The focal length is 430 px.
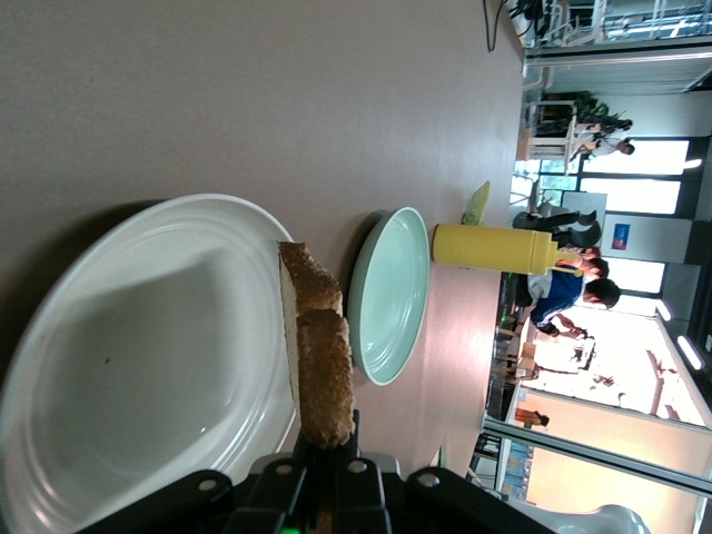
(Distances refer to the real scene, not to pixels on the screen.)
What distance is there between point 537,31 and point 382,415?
1.19 m

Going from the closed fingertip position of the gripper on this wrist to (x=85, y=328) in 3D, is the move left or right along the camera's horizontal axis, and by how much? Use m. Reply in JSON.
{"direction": "left", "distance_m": 0.109}

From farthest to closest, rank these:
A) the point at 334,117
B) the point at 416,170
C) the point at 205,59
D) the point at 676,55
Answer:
the point at 676,55 > the point at 416,170 > the point at 334,117 > the point at 205,59

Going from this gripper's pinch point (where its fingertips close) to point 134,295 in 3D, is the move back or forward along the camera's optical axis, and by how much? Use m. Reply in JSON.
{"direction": "forward", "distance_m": 0.042}

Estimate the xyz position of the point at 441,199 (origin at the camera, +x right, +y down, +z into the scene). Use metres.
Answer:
(0.130, -0.115, 0.687)

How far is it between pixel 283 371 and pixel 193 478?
21.2 cm

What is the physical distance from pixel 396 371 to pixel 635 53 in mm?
1155

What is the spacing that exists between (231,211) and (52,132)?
0.09 metres

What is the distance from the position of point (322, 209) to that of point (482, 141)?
0.65m

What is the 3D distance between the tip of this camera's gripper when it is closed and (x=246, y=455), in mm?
157

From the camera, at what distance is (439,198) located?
67.9 centimetres

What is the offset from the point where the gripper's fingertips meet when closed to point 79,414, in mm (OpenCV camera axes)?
(-113, 1, 25)

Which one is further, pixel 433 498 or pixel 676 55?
pixel 676 55

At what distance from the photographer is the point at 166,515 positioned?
9.7 cm

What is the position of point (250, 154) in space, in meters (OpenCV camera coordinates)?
(-0.070, -0.076, 0.279)

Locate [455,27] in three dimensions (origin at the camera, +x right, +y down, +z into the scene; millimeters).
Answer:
(144, -366, 640)

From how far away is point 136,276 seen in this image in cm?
20.6

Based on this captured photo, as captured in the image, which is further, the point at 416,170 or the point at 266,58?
the point at 416,170

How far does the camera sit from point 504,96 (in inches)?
42.18

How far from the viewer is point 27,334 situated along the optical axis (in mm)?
159

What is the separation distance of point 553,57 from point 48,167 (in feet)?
4.67

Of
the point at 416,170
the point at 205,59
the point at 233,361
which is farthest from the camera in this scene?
the point at 416,170

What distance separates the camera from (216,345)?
0.26 metres

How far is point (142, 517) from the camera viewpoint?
0.10 metres

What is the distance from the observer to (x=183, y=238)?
0.23m

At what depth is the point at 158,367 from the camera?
8.81 inches
